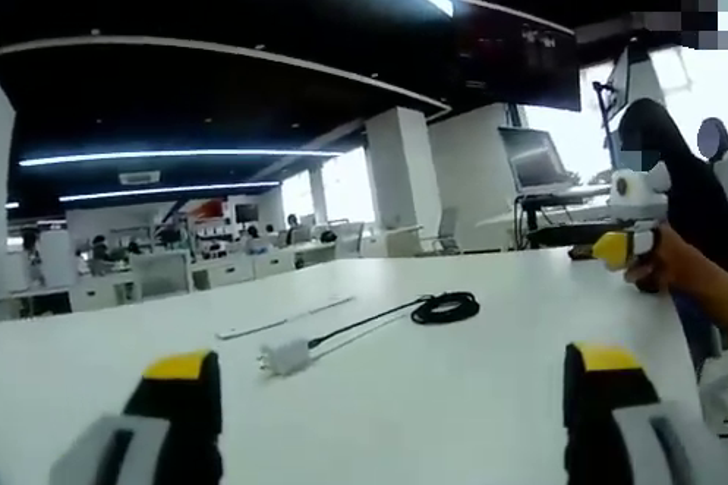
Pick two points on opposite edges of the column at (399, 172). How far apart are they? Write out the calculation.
Actual size ≈ 99.6 cm
Endpoints: (373, 177), (433, 168)
Size in the image = √((433 − 373)² + (177 − 168)²) = 61 px
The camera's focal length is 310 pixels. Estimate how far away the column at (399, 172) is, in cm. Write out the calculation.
Distance = focal length × actual size ÷ size in the image = 310 × 99.6 ÷ 61 = 506.2 cm
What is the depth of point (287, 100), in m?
3.967
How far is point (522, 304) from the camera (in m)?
0.404
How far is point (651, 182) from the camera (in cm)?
26.9
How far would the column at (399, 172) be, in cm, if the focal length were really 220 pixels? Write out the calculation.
Distance = focal length × actual size ÷ size in the image = 220 × 99.6 ÷ 61 = 359.2 cm
